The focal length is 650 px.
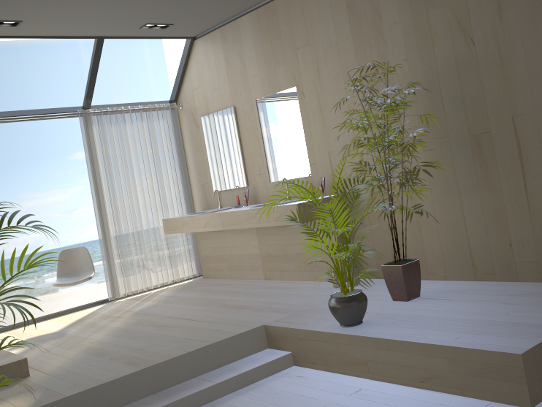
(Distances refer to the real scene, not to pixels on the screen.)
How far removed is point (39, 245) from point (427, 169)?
13.6m

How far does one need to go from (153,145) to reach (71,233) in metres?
10.1

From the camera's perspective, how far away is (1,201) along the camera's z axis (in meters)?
16.3

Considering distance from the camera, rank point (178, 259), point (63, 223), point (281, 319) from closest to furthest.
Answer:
point (281, 319), point (178, 259), point (63, 223)

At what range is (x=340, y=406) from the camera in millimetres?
3637

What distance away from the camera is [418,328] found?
3.89 m

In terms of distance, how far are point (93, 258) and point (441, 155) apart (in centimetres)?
1364

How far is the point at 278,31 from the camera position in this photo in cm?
616

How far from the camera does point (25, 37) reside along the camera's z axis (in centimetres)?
617

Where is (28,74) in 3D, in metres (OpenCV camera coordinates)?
(-6.15, -3.28, 16.58)

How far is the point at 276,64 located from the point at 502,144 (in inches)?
101

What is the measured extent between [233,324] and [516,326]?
2157 millimetres

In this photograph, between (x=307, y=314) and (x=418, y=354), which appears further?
(x=307, y=314)

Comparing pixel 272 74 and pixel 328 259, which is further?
pixel 272 74

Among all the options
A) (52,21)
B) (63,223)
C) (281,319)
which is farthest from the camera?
(63,223)

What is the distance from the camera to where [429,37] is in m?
4.80

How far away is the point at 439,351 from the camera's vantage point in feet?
11.5

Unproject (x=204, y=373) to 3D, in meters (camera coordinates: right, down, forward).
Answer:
(-0.44, 1.12, 4.43)

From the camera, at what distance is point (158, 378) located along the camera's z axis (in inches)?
167

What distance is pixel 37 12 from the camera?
5.50m

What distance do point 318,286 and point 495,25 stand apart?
2723 millimetres

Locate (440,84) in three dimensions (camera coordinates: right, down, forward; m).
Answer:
(1.29, -0.90, 4.80)

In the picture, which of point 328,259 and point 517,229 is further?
point 328,259
